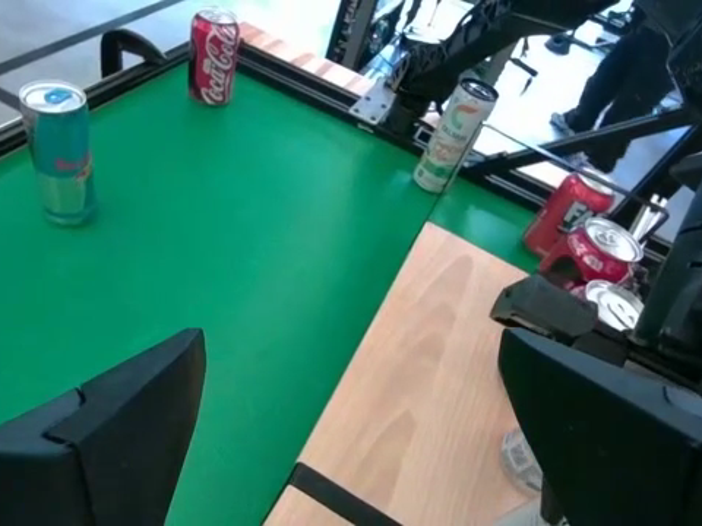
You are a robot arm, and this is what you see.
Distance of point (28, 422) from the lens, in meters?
0.06 m
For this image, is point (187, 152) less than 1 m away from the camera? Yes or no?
yes
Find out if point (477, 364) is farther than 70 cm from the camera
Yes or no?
no
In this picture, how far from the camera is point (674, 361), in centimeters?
23 cm
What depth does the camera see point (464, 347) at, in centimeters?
46 cm
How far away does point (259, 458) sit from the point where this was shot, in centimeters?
37 cm
